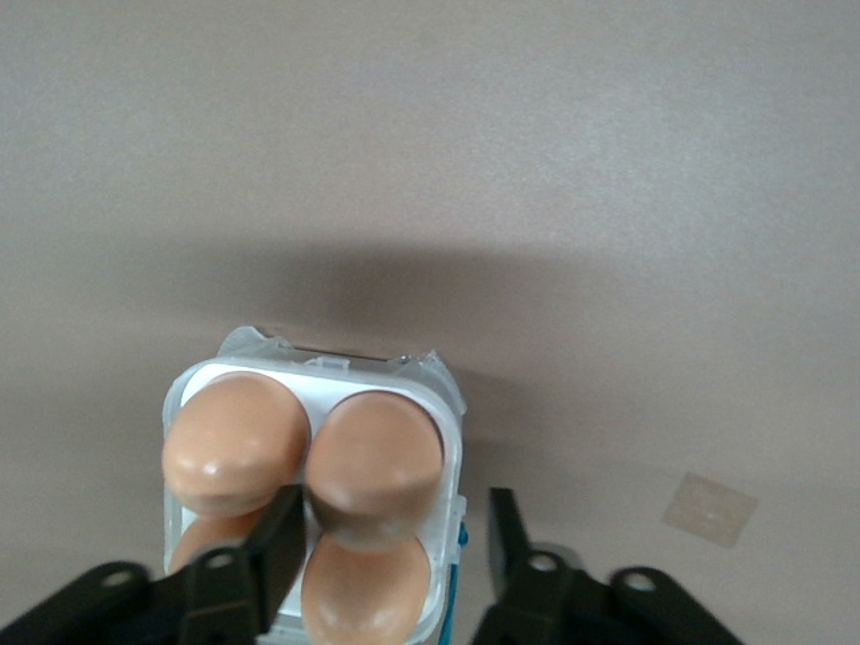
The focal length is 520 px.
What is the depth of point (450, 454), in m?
0.160
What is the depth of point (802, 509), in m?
0.194
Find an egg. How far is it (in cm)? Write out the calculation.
Location: (237, 440)
Edges: (193, 397), (275, 493)
Apparent size = √((275 - 193)² + (493 - 397)²) = 126 px
Physical size ≈ 3.7 cm
Distance from the camera = focal length × physical size / apparent size = 520 × 3.7 / 126 = 15.3 cm
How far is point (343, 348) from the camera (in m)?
0.200
